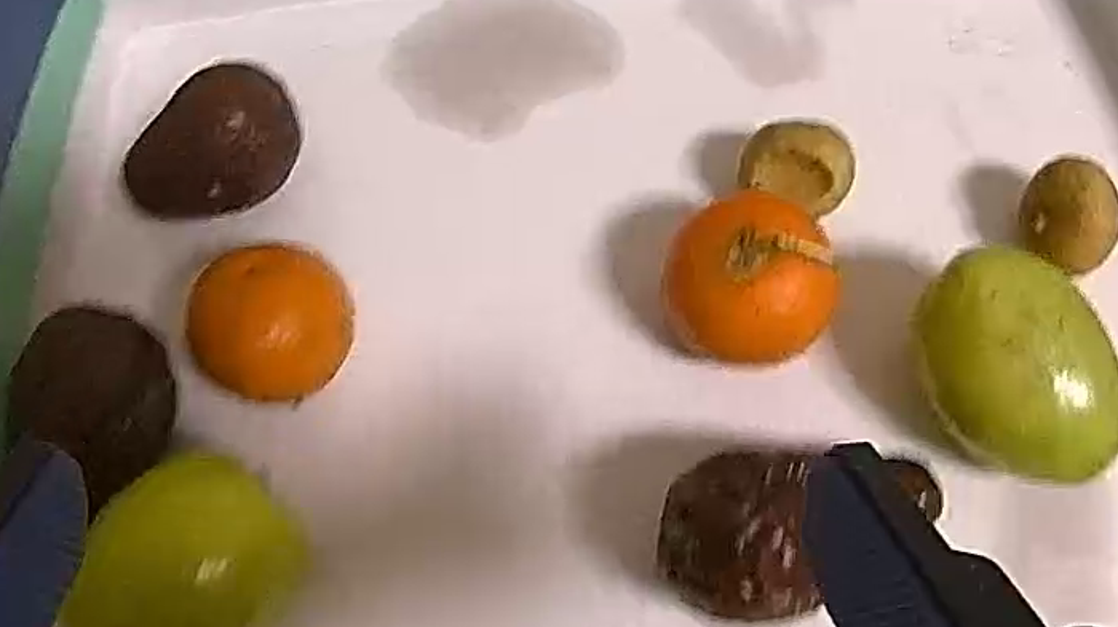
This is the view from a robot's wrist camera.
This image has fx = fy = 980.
If the image were flipped horizontally, which would be further left, the dark brown fruit seen at (x=222, y=145) or the orange seen at (x=746, y=275)?
the orange
Viewed upside down, would the orange seen at (x=746, y=275) look lower in the photo than the dark brown fruit seen at (x=222, y=145)?
no
In standard image coordinates, where y grows downward, which of the orange seen at (x=746, y=275) or the dark brown fruit seen at (x=222, y=145) has the larger y value?
the orange
Which half of the photo could be discarded by mistake without losing the orange seen at (x=746, y=275), right or left?
left
